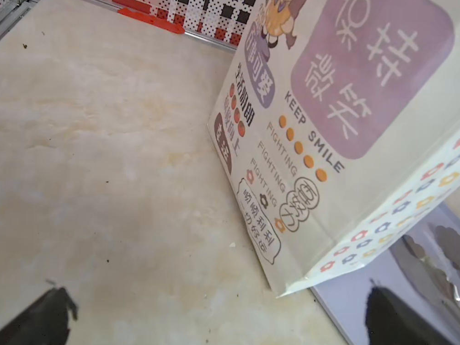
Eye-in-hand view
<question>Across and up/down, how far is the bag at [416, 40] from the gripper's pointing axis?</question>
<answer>right by 8.9 cm and up by 6.0 cm</answer>
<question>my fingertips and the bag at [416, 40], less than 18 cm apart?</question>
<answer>yes</answer>
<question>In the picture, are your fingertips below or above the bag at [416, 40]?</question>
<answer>below</answer>
